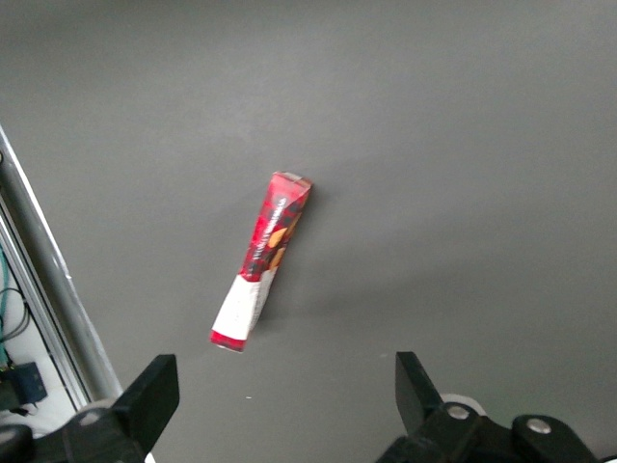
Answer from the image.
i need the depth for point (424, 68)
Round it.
0.47 meters
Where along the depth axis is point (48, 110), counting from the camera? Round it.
0.48 meters
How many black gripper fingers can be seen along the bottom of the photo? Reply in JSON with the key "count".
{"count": 2}
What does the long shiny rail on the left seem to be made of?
It seems to be made of metal.
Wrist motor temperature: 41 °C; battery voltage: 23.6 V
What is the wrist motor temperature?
The wrist motor temperature is 41 °C.
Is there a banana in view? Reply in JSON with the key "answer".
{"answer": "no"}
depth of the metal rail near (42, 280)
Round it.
0.52 meters
